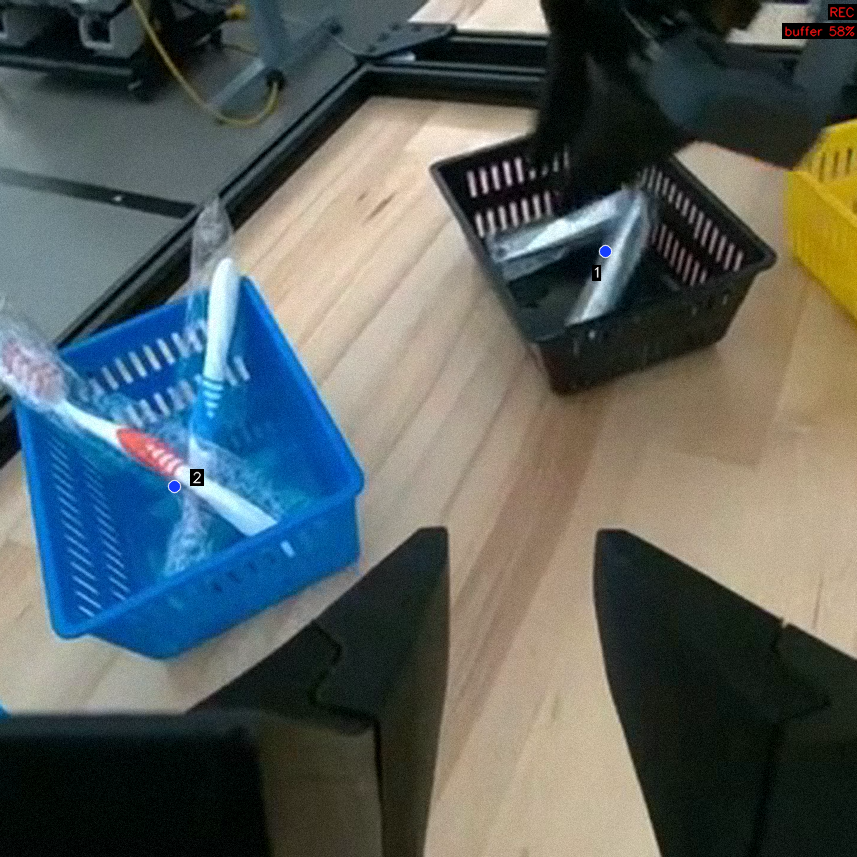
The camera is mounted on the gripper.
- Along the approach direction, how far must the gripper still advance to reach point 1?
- 12.3 inches from the fingertips.
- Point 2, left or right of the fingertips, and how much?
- About 5.0 inches left, I think.
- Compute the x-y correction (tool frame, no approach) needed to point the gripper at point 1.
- That's 2.6 inches right and 0.4 inches up.
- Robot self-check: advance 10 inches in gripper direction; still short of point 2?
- no
